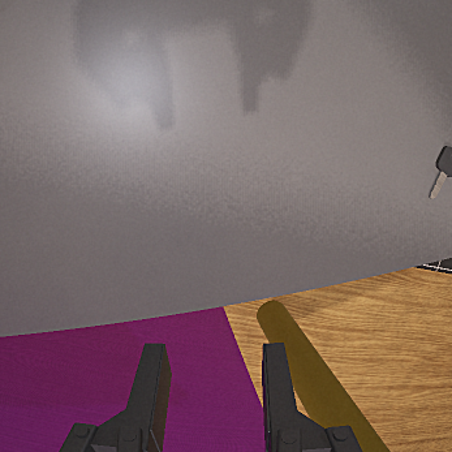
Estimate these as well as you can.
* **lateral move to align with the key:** 157 mm to the right
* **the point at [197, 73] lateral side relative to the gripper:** left
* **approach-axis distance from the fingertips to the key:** 149 mm
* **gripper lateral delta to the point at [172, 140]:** 29 mm to the left
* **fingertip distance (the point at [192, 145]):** 131 mm
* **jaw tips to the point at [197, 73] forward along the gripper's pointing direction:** 141 mm
